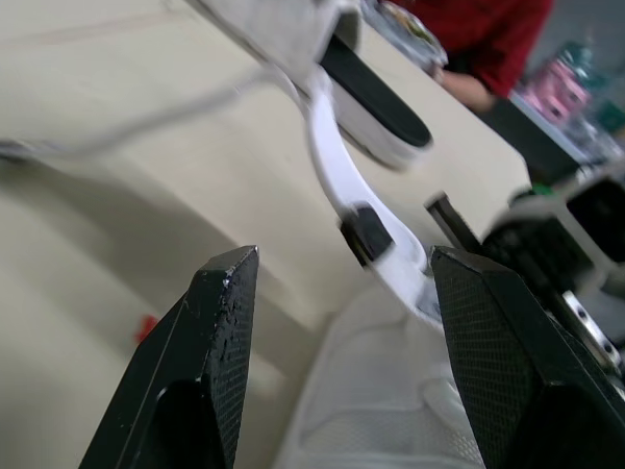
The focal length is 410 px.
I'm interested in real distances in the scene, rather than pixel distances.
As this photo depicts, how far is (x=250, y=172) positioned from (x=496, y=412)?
17.0cm

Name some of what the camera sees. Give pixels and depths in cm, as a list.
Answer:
- strap [333, 166]: 13.1 cm

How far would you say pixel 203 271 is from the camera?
0.078 metres

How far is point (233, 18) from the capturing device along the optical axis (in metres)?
0.302

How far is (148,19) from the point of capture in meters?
0.252

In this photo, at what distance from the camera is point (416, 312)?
0.117 m

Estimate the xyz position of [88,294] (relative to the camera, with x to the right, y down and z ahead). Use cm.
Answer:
(-7.1, 1.9, 12.8)

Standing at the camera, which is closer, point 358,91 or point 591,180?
point 591,180

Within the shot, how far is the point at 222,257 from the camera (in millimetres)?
93

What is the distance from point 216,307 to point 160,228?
102 mm

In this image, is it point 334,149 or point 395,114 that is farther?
point 395,114

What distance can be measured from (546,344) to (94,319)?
0.396 ft

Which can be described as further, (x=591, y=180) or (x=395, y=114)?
(x=395, y=114)

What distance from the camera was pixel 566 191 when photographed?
0.209m

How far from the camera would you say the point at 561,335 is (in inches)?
2.53

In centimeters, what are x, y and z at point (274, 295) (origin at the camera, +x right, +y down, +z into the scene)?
(-1.6, 2.6, 17.3)

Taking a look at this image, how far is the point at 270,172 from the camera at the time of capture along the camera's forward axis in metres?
0.223

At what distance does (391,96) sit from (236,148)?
191 mm
